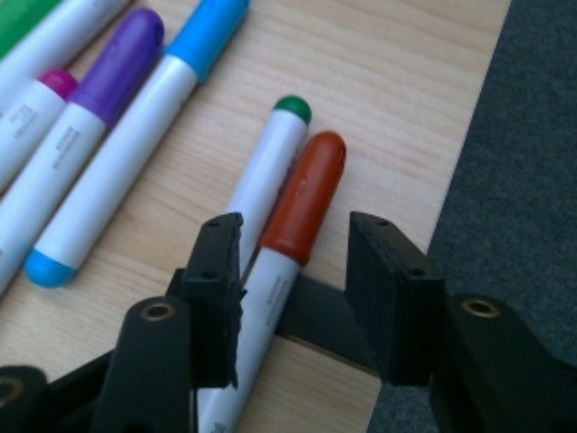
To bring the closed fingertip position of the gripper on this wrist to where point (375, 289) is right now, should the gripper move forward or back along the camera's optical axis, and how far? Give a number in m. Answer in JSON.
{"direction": "back", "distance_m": 0.032}

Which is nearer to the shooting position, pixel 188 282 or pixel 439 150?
pixel 188 282

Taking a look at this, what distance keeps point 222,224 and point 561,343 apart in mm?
911

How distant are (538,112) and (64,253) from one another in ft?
3.408

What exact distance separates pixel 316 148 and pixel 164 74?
6.0cm

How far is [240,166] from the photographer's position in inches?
5.76

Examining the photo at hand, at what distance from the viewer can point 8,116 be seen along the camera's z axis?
12.8cm

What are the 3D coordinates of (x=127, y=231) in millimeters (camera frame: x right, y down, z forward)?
(-58, 5, 136)

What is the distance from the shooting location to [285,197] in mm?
135

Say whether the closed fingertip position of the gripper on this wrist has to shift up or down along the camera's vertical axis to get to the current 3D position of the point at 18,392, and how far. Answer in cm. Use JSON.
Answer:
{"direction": "down", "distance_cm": 1.7}

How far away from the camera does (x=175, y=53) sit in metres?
0.139

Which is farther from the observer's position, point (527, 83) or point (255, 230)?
point (527, 83)

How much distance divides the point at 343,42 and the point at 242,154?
6.5 cm

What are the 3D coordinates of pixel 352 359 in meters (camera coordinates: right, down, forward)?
(0.021, 0.048, 0.132)

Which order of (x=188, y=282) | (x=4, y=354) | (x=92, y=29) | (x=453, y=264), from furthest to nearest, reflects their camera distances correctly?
(x=453, y=264)
(x=92, y=29)
(x=4, y=354)
(x=188, y=282)

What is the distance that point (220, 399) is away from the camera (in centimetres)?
11.6

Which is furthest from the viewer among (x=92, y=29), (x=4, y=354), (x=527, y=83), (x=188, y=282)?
(x=527, y=83)

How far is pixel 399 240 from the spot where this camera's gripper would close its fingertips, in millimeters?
37

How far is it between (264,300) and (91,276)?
0.201 ft

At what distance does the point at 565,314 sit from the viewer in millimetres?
800

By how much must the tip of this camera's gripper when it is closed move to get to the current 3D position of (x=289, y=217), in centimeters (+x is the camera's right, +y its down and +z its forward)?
(-0.1, -0.6, 1.9)

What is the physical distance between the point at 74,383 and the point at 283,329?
3.14 inches

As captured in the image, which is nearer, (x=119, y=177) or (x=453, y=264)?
(x=119, y=177)

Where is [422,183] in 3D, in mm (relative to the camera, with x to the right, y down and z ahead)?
(50, -13, 151)

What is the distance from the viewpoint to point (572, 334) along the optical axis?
791 mm

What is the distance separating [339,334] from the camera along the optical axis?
13.3cm

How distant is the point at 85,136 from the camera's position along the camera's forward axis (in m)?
0.131
